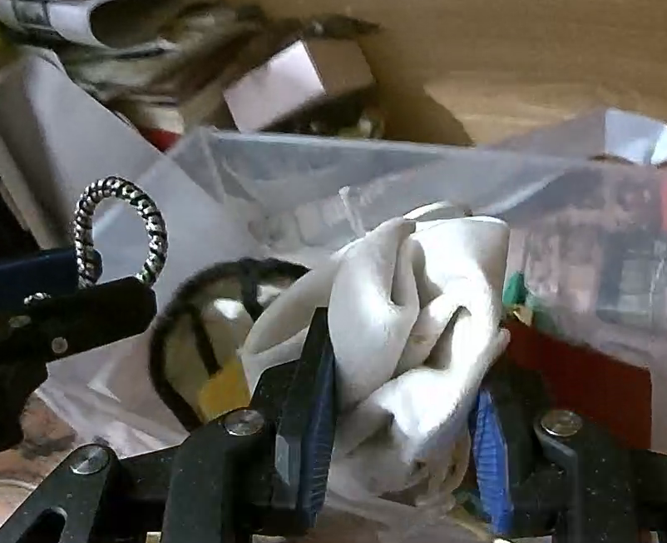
Q1. Estimate the camera's range to point (170, 212).
A: 104.7 centimetres
B: 209.6 centimetres
C: 26.1 centimetres
D: 52.3 centimetres
A1. C

Q2. Estimate the camera's range to point (391, 45).
A: 32.0 centimetres
B: 14.7 centimetres
C: 69.6 centimetres
D: 151.5 centimetres
A2. A

Q3. Estimate the camera's range to point (506, 47).
A: 13.3 centimetres
B: 6.3 centimetres
C: 28.4 centimetres
A3. C

